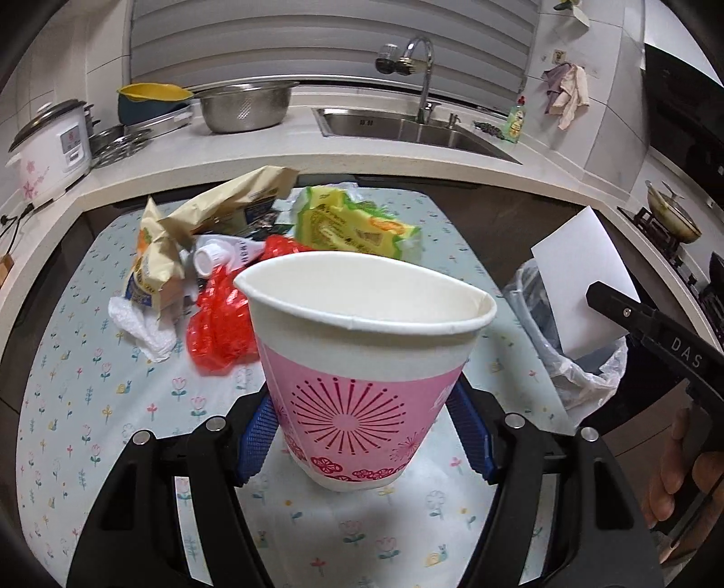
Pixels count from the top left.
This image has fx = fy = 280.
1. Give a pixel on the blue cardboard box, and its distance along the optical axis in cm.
I don't see the blue cardboard box anywhere in the frame.
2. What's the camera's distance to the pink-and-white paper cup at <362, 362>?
The pink-and-white paper cup at <362, 362> sits about 6.1 centimetres away.
